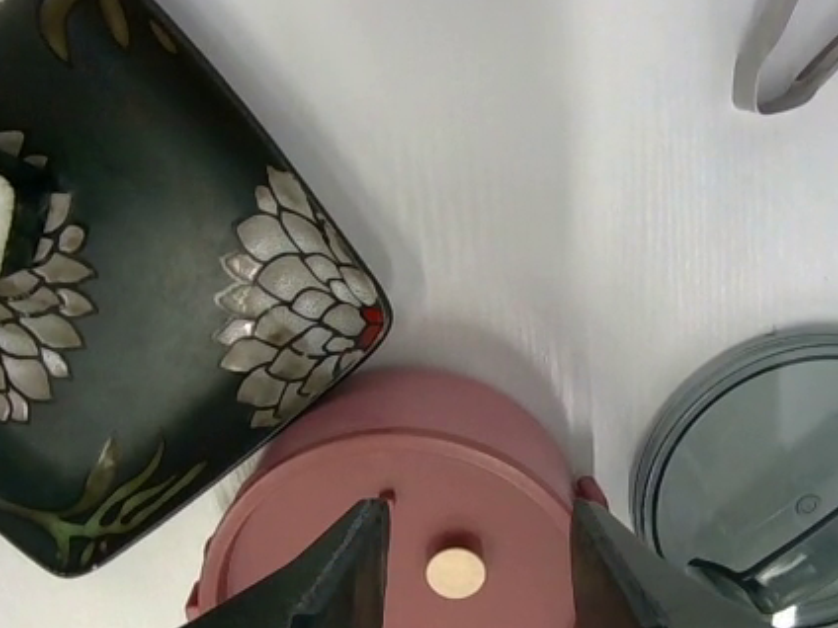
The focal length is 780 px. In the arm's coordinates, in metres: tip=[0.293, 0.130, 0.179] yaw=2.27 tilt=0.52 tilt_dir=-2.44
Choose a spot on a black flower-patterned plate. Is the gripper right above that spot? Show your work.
Black flower-patterned plate: at (80, 390)
Going straight down, the gripper lands at: (484, 319)
Error right in the image ≈ -0.163 m
Error up in the image ≈ -0.024 m
Image right, in the arm's axes = (cos(yaw), sin(yaw)) = (cos(2.27), sin(2.27)) = (-0.644, 0.765)
Image up, in the arm's axes = (-sin(yaw), cos(yaw)) = (-0.765, -0.644)
Move = error right × image right + error up × image up = -0.163 × (-0.644, 0.765) + (-0.024) × (-0.765, -0.644) = (0.123, -0.109) m
Target = tip + move = (0.293, 0.130) + (0.123, -0.109) = (0.416, 0.021) m
Length of the move = √(0.123² + (-0.109)²) = 0.164 m
Lined up (within 0.02 m)? 0.164 ≥ 0.02, so no
